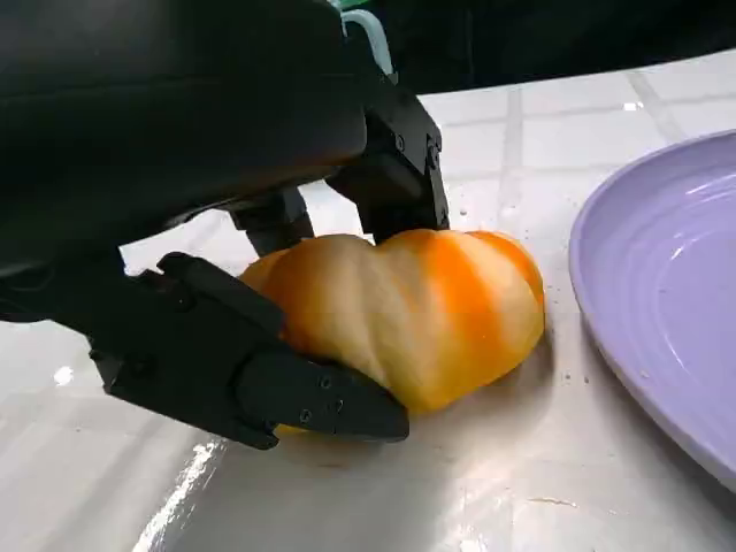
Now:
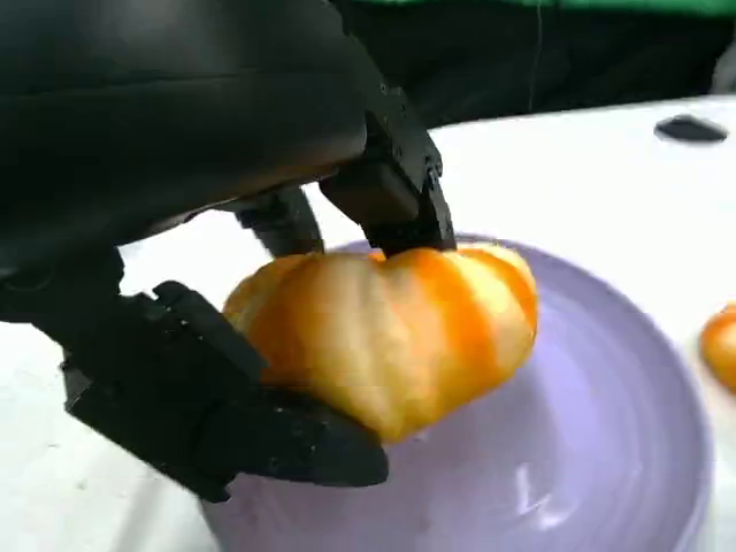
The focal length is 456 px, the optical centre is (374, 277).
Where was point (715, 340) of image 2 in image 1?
out of view
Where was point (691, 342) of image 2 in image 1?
out of view
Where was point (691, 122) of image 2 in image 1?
out of view
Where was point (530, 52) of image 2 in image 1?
out of view
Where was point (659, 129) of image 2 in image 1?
out of view
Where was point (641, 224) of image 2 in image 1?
out of view
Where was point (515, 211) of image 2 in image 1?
out of view
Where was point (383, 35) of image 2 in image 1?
out of view
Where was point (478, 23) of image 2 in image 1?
out of view
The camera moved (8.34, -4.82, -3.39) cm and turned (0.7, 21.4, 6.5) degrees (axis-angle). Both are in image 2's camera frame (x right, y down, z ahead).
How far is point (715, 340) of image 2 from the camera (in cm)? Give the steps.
Same point in image 1: out of view, so can't triangulate
Depth ~ 20.9 cm
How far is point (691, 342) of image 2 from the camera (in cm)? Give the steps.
Same point in image 1: out of view, so can't triangulate
Depth ~ 22.6 cm
